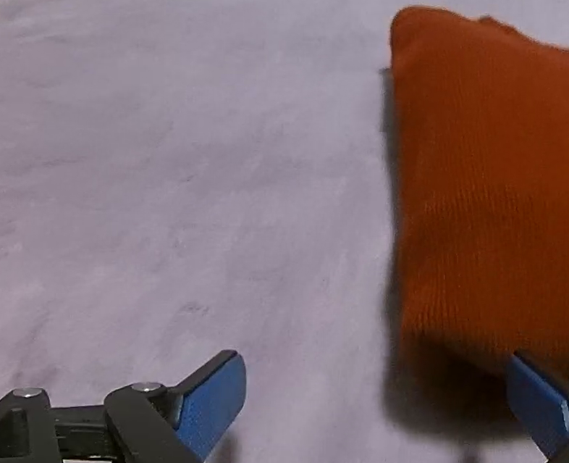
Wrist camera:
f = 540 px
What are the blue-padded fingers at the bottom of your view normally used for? They are used for gripping and picking up objects.
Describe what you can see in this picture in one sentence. A rust-red, ribbed knitted item lies on a pale greyish-purple surface, with the blue-padded tips of a dark gripper at the bottom of the view.
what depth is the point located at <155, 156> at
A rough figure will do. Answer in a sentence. Measured from the camera, the point located at <155, 156> is 27 cm away.
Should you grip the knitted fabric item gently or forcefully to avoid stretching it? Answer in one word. Gently
